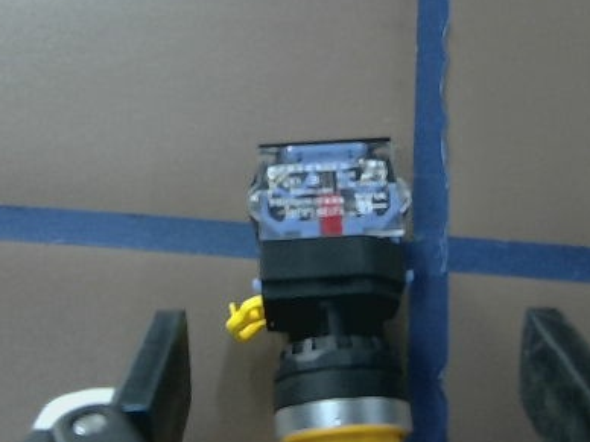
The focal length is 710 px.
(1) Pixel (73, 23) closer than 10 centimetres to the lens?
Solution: No.
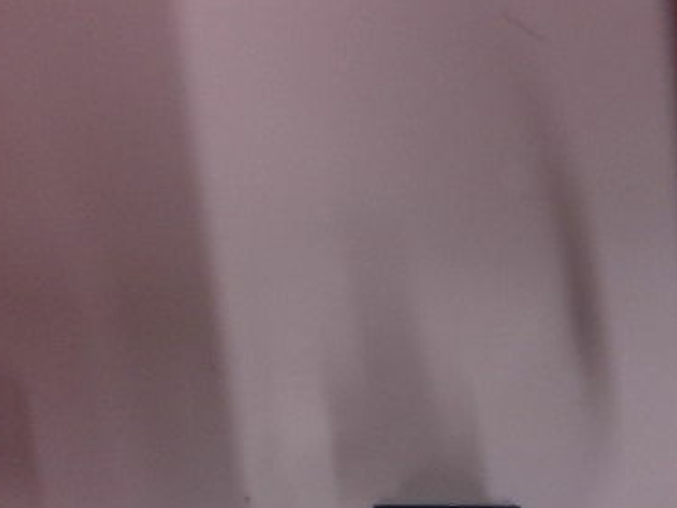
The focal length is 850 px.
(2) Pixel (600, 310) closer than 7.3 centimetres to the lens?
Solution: No.
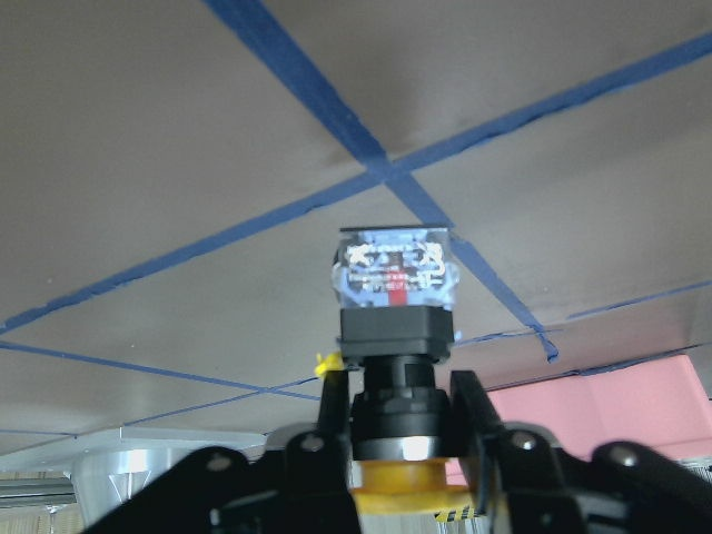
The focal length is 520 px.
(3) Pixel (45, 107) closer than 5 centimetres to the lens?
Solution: No.
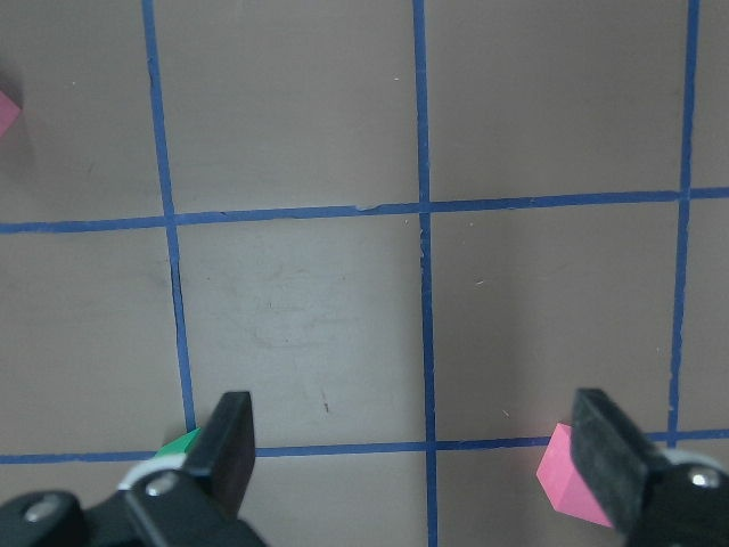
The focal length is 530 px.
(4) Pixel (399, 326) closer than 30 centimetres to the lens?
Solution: No.
